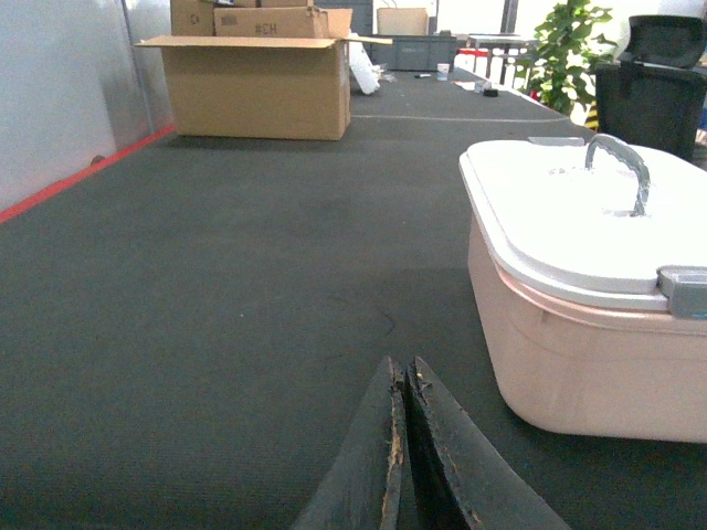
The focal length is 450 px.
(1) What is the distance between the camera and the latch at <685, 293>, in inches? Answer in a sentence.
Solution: Its depth is about 9.8 inches.
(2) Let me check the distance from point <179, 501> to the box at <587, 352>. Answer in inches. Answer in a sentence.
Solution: It comes to 11.9 inches.
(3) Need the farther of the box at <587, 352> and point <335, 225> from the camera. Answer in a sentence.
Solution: Point <335, 225> is the farther one.
